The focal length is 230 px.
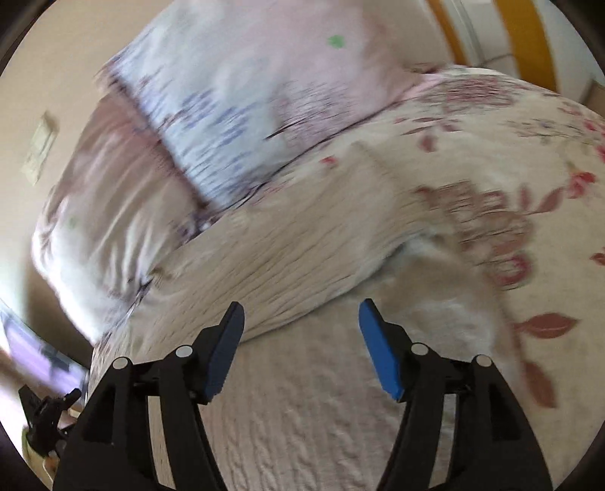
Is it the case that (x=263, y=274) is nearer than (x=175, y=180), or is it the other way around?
(x=263, y=274)

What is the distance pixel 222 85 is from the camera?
0.249m

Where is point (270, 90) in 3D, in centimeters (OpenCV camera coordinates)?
(-4.2, -20.7, 25.9)

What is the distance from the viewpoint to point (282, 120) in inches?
11.34

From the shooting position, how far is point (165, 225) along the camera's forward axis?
321 mm

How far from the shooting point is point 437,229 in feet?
0.405

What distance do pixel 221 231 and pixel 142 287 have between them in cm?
23.0

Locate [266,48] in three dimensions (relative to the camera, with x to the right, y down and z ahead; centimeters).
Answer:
(-4.8, -26.3, 22.5)

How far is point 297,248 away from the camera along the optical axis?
0.196 metres

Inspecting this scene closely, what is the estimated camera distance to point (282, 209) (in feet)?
0.843

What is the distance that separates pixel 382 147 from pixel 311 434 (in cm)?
27.0

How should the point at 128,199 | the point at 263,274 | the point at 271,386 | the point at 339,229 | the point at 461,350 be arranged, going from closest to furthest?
the point at 461,350
the point at 271,386
the point at 339,229
the point at 263,274
the point at 128,199

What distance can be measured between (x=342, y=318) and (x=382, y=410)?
5.9 centimetres

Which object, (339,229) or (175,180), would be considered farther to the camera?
(175,180)

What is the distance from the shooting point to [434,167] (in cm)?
17.2

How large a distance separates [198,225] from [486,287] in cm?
37.4

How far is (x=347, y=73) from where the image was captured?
251 millimetres
